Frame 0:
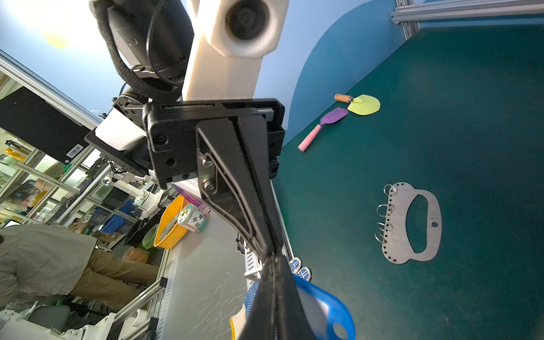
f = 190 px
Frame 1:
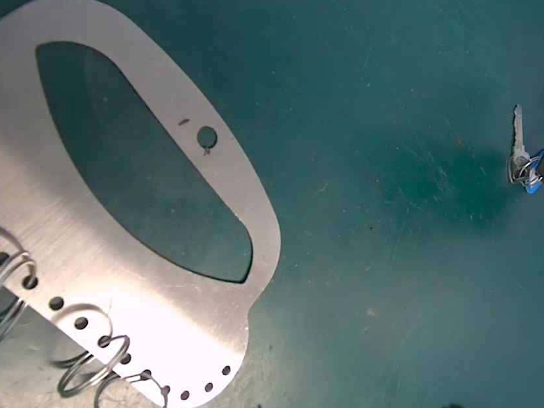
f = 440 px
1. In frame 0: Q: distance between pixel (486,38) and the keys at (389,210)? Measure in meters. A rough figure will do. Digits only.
0.49
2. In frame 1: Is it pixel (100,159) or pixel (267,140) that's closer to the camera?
pixel (100,159)
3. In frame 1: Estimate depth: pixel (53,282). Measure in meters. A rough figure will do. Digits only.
0.15
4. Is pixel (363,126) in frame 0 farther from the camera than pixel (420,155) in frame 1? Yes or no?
Yes.
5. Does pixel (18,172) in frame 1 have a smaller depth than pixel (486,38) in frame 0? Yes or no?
Yes.
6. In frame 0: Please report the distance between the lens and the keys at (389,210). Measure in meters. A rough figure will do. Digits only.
0.38
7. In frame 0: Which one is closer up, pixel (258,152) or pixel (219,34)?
pixel (219,34)
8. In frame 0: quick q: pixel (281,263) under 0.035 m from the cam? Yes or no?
No.
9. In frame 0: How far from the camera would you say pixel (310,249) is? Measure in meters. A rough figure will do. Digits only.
0.44
